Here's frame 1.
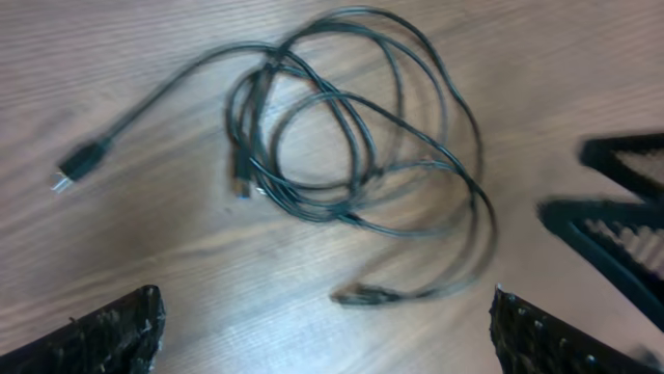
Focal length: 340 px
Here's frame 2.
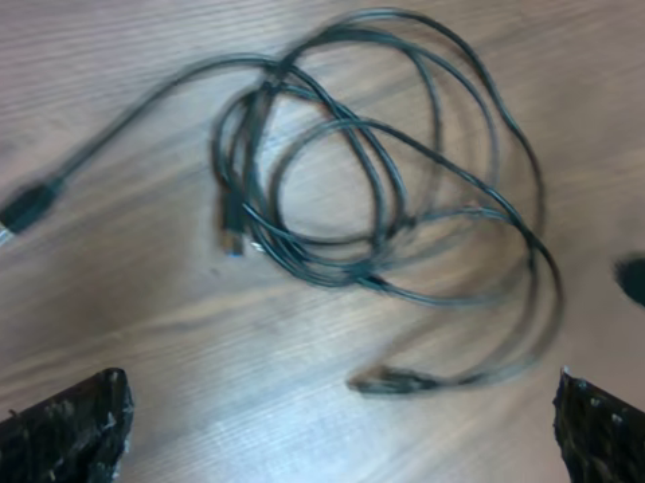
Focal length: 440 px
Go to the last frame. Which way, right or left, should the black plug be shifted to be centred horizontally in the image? Right.
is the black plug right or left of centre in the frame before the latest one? Left.
